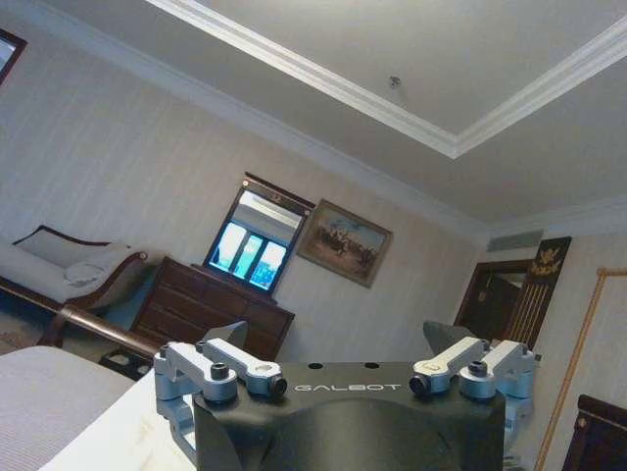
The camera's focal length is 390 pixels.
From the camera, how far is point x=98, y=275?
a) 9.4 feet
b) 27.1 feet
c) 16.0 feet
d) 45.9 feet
a) 9.4 feet
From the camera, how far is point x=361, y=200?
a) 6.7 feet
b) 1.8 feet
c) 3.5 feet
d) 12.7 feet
d) 12.7 feet
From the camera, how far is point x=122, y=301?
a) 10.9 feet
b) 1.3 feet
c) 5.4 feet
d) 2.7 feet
a) 10.9 feet
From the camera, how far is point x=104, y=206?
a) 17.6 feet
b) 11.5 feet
b) 11.5 feet
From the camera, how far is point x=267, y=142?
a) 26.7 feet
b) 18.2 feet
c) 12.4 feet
c) 12.4 feet
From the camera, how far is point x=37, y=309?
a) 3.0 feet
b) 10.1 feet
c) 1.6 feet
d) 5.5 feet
b) 10.1 feet
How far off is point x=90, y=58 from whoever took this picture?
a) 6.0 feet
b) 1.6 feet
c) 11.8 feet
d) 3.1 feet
c) 11.8 feet
